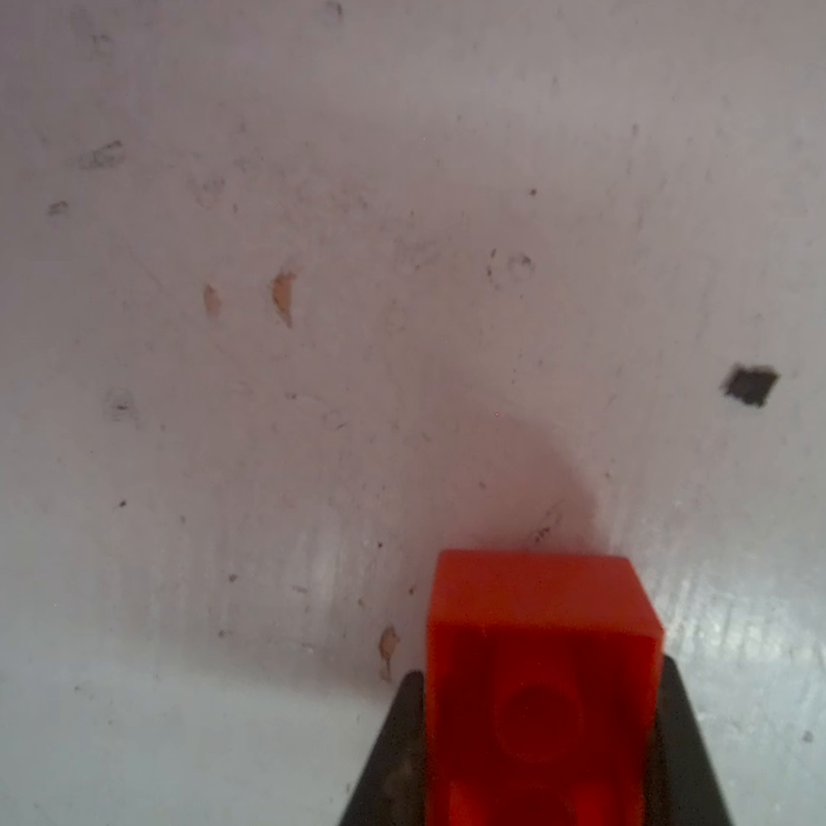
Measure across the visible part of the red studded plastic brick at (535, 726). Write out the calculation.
Real size: about 3.0 cm
Opposite edges: (426, 724), (650, 730)
Size in the image = sqrt((650 - 426)^2 + (730 - 724)^2) = 224 px
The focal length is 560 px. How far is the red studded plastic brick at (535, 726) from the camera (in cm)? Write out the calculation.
Distance = focal length * real size / size in the image = 560 * 3.0 / 224 = 7.5 cm
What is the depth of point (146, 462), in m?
0.10
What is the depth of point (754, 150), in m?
0.09
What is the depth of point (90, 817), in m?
0.12
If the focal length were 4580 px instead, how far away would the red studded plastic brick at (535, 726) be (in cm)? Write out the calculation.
Distance = focal length * real size / size in the image = 4580 * 3.0 / 224 = 61.3 cm
